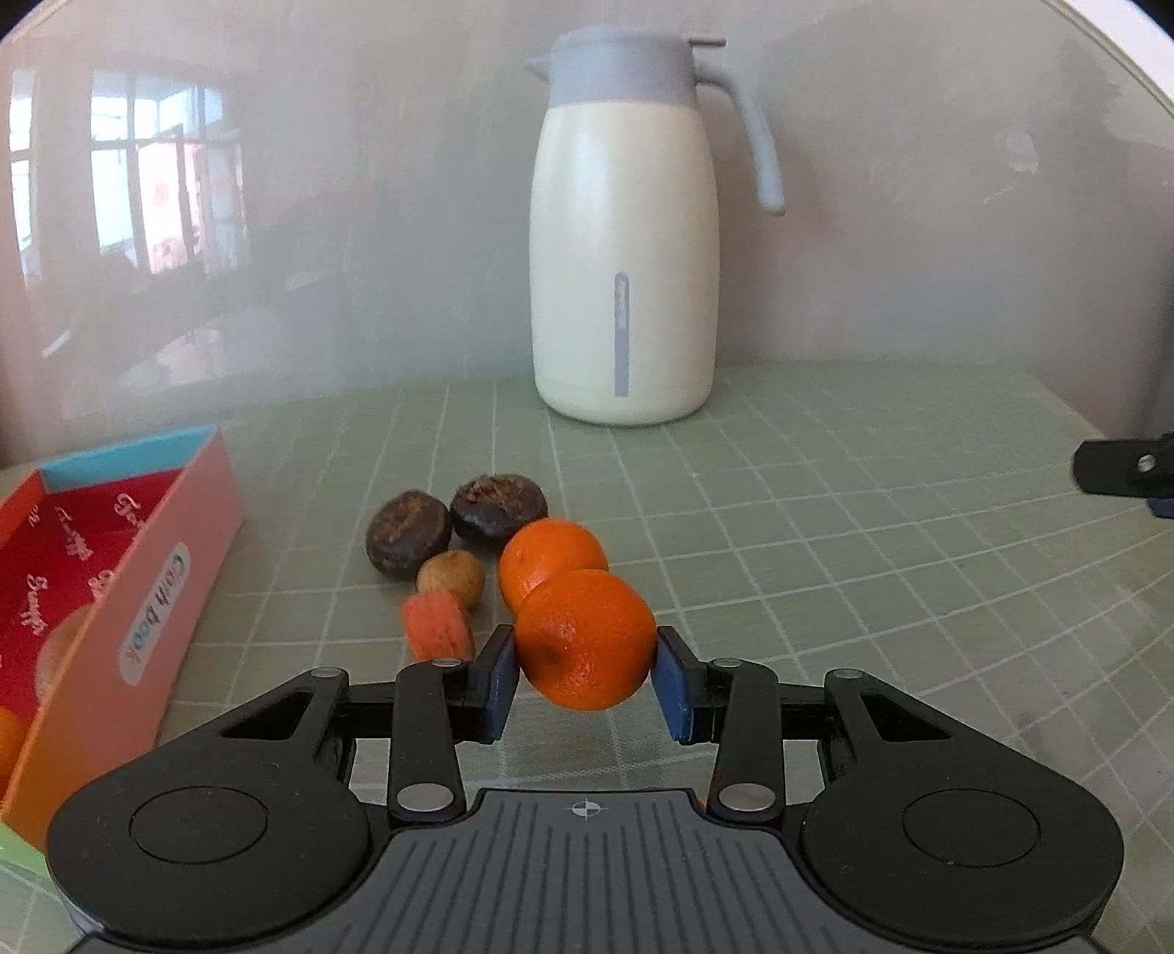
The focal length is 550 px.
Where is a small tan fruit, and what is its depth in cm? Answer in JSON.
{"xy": [452, 577], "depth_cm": 20.4}
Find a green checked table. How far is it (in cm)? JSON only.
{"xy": [844, 573], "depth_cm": 23.3}
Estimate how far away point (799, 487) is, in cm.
29.3
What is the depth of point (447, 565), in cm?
20.8
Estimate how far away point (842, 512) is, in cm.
27.3
